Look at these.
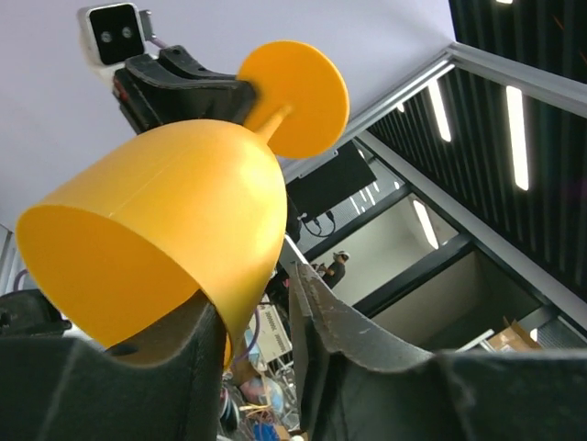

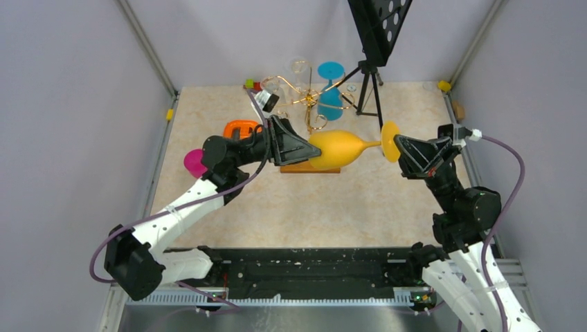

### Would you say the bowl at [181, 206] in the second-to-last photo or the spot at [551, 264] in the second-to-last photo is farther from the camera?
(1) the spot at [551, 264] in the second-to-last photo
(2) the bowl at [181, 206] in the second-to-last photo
(1) the spot at [551, 264] in the second-to-last photo

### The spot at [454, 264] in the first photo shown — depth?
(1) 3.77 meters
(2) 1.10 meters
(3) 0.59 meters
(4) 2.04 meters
(1) 3.77 meters

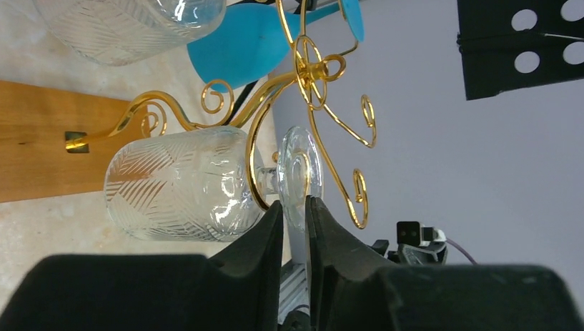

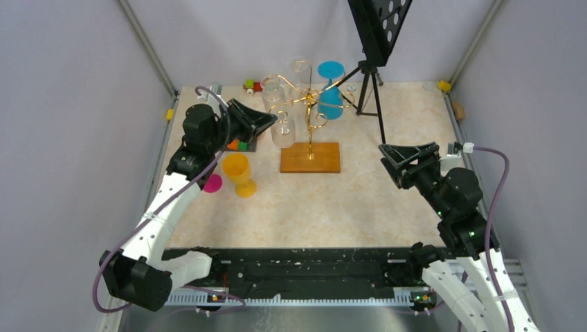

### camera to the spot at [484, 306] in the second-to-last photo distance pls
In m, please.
0.03 meters

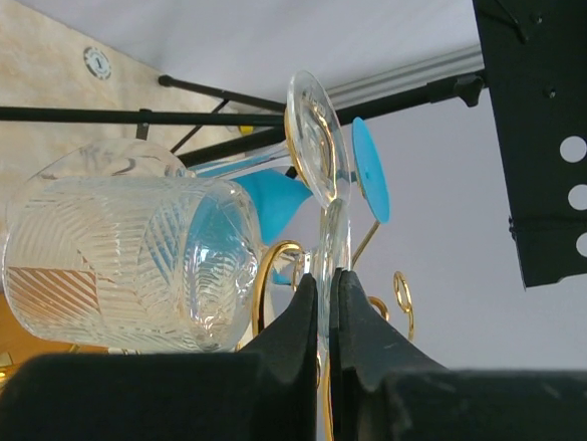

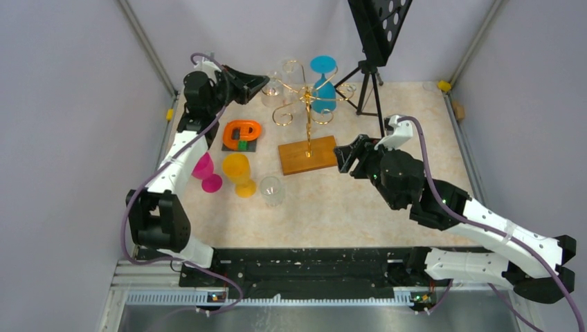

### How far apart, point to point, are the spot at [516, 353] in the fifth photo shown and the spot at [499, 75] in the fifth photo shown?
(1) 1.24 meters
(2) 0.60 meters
(2) 0.60 meters

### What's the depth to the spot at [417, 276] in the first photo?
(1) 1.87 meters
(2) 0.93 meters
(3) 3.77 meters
(3) 3.77 meters

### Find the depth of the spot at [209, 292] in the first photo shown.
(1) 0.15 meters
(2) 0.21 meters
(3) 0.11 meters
(3) 0.11 meters

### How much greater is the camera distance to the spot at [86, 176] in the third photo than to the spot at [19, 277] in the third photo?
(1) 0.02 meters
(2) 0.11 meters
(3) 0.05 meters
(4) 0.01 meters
(3) 0.05 meters

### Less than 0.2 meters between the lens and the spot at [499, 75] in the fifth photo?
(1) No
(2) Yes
(1) No

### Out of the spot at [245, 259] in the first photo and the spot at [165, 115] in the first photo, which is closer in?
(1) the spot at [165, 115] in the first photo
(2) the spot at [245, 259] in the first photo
(2) the spot at [245, 259] in the first photo

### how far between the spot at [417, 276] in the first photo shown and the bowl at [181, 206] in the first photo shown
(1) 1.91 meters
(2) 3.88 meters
(2) 3.88 meters

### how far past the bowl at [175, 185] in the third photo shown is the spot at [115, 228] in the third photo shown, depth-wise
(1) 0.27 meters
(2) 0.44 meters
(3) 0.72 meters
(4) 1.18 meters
(1) 0.27 meters

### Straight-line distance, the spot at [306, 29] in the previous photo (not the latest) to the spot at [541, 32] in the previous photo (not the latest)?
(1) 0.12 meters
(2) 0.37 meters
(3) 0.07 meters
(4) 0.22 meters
(2) 0.37 meters

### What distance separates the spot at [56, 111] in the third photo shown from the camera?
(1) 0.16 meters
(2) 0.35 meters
(2) 0.35 meters

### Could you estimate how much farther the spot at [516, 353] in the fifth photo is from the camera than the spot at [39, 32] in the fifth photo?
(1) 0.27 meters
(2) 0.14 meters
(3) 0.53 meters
(1) 0.27 meters

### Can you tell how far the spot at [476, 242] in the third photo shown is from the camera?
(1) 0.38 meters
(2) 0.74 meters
(2) 0.74 meters

